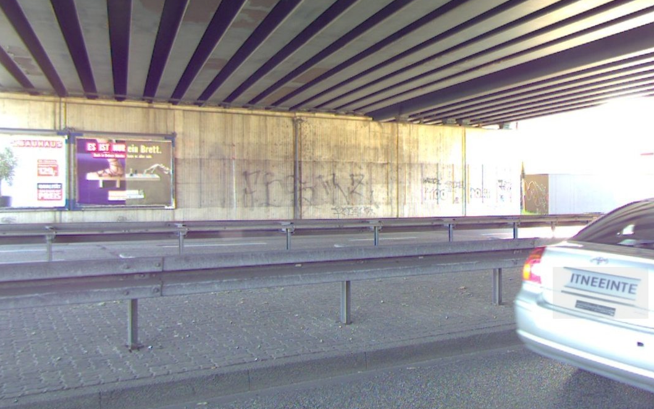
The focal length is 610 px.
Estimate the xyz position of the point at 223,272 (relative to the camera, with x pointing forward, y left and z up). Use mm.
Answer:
(4995, 825, -526)

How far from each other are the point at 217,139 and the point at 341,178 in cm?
619

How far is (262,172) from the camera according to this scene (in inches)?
1067

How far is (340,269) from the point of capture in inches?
215

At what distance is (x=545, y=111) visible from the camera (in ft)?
100

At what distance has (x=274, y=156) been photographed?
1073 inches

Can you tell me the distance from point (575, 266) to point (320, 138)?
24.7 m

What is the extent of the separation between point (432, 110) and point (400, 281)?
80.7 feet

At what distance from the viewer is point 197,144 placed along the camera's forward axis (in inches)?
1012

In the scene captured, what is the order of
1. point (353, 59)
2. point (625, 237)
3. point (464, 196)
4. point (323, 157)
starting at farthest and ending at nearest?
1. point (464, 196)
2. point (323, 157)
3. point (353, 59)
4. point (625, 237)

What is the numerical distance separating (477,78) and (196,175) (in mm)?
12199

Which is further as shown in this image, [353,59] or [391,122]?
[391,122]

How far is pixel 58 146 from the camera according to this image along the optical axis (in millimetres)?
23337

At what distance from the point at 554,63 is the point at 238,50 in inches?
409

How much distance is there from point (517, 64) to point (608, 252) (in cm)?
1902

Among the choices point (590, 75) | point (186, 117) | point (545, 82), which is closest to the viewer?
point (590, 75)

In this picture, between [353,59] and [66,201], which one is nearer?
[353,59]

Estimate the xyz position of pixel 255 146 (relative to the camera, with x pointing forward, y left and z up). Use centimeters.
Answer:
(2685, 308, 243)

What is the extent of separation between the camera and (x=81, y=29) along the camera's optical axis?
15.2m

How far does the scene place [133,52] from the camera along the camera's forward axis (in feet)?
57.1

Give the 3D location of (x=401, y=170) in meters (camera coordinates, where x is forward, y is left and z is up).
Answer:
(30.39, -3.76, 1.63)

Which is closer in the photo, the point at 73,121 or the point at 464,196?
the point at 73,121

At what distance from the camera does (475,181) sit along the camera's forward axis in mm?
32555
